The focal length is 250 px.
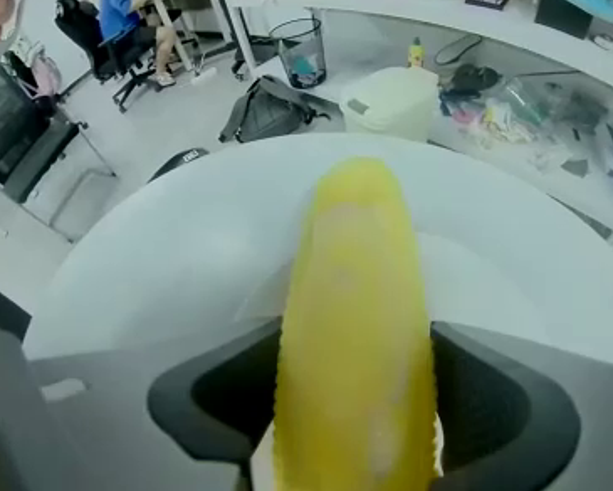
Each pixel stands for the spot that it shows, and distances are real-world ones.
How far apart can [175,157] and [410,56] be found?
3.722 feet

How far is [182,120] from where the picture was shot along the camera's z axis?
4.937 feet

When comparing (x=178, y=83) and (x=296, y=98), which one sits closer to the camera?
(x=296, y=98)

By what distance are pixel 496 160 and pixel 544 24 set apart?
0.43 m

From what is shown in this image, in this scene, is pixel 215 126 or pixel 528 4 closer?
pixel 528 4

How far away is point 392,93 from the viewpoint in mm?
569

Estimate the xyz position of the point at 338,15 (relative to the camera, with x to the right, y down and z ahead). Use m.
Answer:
(0.130, -1.343, 1.121)

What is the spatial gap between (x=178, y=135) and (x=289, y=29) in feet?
3.06

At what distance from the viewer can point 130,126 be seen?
1.70 metres

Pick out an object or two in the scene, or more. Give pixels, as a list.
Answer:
- yellow corn cob (350, 274)

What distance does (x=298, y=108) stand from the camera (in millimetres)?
1099

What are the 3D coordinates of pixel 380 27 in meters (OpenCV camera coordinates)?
(0.357, -1.174, 1.020)

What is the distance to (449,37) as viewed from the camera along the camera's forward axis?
2.640 feet

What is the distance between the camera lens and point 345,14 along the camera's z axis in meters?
1.09

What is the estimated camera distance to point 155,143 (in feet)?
4.81

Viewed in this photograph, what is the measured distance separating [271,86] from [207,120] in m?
0.51

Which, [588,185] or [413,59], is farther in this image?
[413,59]

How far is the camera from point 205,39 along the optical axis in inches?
91.84
